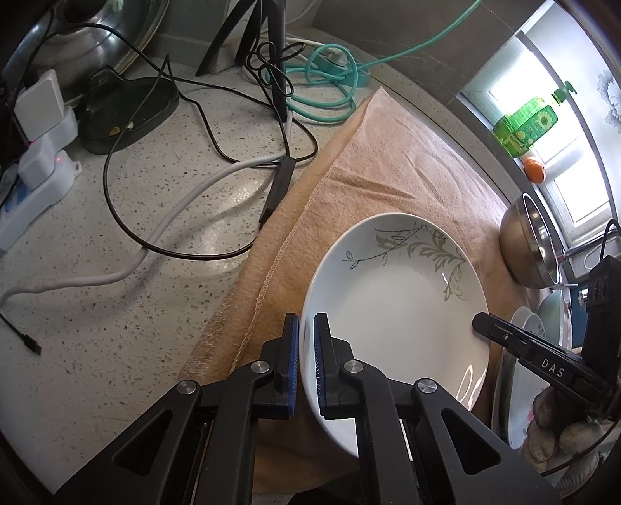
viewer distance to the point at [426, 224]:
6.8 in
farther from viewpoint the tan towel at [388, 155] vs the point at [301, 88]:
the point at [301, 88]
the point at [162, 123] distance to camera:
7.7 in
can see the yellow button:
no
